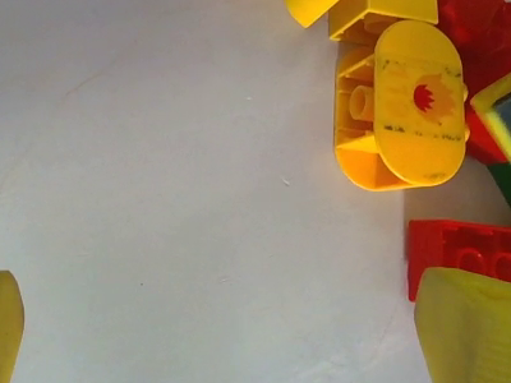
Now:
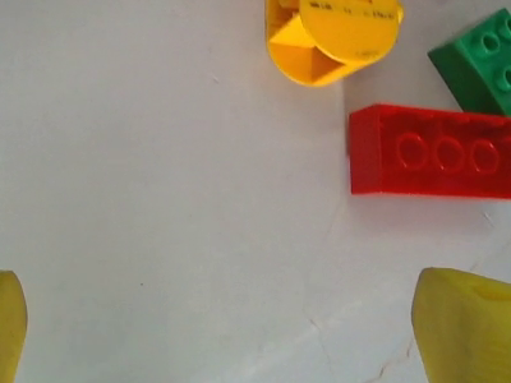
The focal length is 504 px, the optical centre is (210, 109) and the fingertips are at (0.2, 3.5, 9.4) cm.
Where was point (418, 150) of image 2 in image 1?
[477, 264]
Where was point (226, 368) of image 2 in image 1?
out of view
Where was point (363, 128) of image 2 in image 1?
[424, 239]
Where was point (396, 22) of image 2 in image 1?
[463, 143]
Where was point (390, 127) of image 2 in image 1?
[451, 242]
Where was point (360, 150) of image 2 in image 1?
[420, 258]
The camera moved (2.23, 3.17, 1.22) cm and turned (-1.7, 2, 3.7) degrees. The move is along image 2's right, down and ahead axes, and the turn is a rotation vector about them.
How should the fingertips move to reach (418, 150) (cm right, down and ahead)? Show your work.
Same point in image 1: (477, 264)
Lens distortion: small
With the camera's turn undone = (477, 264) rotated by (1.7, -2, -3.7) degrees = (462, 229)
Shift in y = 229 - 150 = 79 px
Pixels from centre = 229 - 109 = 120 px
Depth = (focal length · move down - pixels from centre · move ahead) / shift = (504 · 3.17 - 120 · 1.22) / 79 = (1597.68 - 146.4) / 79 = 1451.28 / 79 = 18.4 cm
Right of the camera = (x - centre x) · depth / focal length = (418 - 210) · 18.4 / 504 = 7.6 cm
Down from the camera = (y - centre y) · depth / focal length = (150 - 109) · 18.4 / 504 = 1.5 cm
From the fingertips = (right, down, depth) - fingertips = (7.6, 1.5, 18.4) - (0.2, 3.5, 9.4) = (7.4, -2.0, 9.0) cm
Between the fingers? no
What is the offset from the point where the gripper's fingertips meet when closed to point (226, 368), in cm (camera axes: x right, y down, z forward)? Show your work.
Same point in image 1: out of view, so can't triangulate
Depth by eye ≈ 16.5 cm
Right of the camera = (x - centre x) · depth / focal length = (226 - 210) · 16.5 / 504 = 0.5 cm
Down from the camera = (y - centre y) · depth / focal length = (368 - 109) · 16.5 / 504 = 8.5 cm
From the fingertips = (right, down, depth) - fingertips = (0.5, 8.5, 16.5) - (0.2, 3.5, 9.4) = (0.3, 5.0, 7.1) cm
Between the fingers? no
